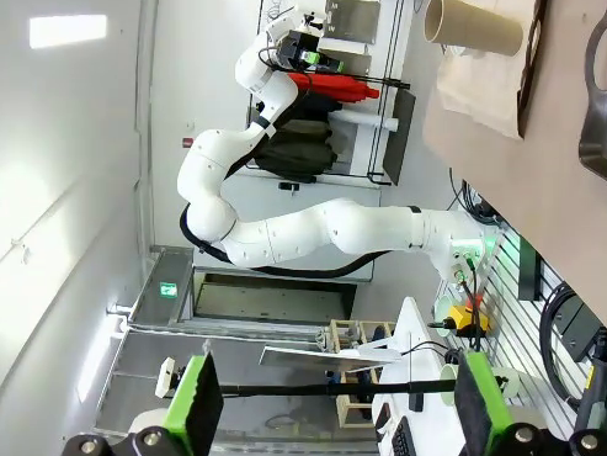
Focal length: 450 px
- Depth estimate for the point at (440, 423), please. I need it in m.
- Approx. 1.04 m.
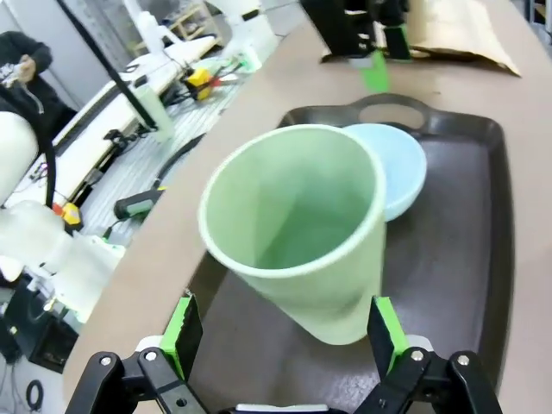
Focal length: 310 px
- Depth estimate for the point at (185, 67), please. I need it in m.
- Approx. 1.06 m.
